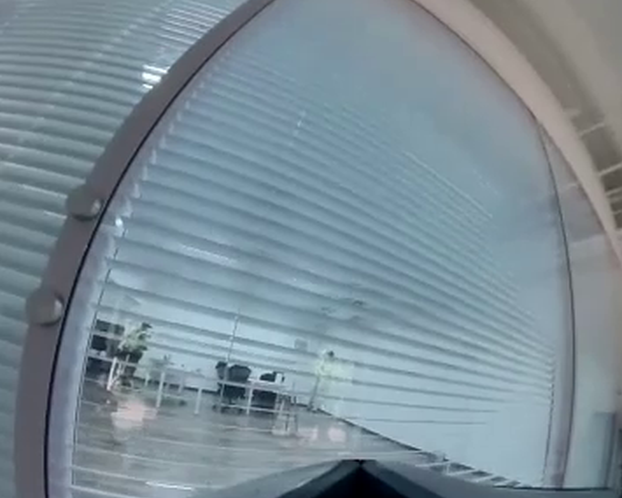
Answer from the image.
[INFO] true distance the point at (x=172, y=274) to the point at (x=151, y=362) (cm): 9.0
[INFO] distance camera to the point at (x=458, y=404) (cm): 33.1
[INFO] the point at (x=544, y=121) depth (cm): 113.6
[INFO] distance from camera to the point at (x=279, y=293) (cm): 29.8
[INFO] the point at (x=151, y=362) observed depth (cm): 22.7
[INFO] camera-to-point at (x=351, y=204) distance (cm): 38.1
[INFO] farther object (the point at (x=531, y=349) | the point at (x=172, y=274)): point at (x=531, y=349)
